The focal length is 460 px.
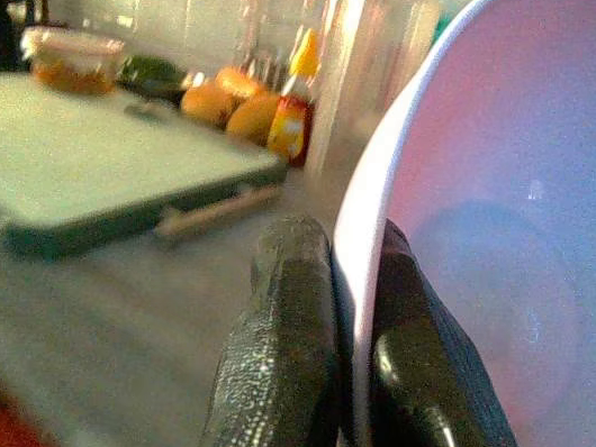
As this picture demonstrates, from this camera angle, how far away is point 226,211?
0.37m

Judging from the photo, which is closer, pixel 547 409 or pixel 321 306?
pixel 321 306

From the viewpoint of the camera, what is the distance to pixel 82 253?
0.29 metres

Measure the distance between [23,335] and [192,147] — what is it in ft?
0.97

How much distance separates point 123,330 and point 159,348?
0.075 ft

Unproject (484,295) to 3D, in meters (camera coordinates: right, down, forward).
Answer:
(0.058, 0.022, 0.141)

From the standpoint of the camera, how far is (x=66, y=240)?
0.934 ft

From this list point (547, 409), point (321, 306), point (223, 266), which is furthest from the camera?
point (223, 266)

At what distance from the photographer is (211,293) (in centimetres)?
28.5

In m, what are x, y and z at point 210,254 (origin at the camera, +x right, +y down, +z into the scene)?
(-0.063, 0.022, 0.326)

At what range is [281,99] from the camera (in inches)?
20.77

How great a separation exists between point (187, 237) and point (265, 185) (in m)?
0.15

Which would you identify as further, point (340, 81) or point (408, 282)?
point (340, 81)

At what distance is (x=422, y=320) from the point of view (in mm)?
62

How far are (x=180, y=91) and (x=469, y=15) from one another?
25.71 inches

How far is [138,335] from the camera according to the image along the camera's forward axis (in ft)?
0.78

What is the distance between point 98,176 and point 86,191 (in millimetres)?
33

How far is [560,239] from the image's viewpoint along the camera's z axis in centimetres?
14.7

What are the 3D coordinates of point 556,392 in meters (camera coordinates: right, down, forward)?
(0.083, 0.054, 0.147)

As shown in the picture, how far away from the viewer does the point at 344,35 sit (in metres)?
0.39

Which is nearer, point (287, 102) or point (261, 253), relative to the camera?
point (261, 253)

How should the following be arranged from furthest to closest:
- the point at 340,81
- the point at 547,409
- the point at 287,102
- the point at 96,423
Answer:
the point at 287,102 → the point at 340,81 → the point at 96,423 → the point at 547,409

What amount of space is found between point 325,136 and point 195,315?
230mm
